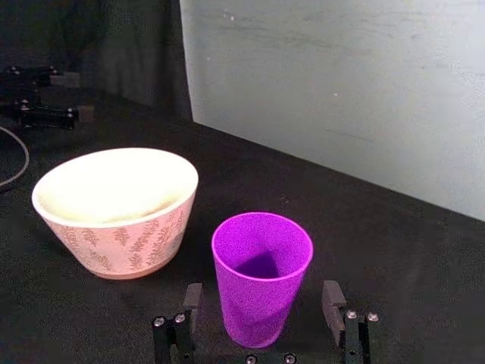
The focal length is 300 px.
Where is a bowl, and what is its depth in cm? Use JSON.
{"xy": [117, 205], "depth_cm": 32.2}
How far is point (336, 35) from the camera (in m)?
0.661
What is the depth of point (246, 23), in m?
0.778
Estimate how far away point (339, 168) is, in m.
0.788
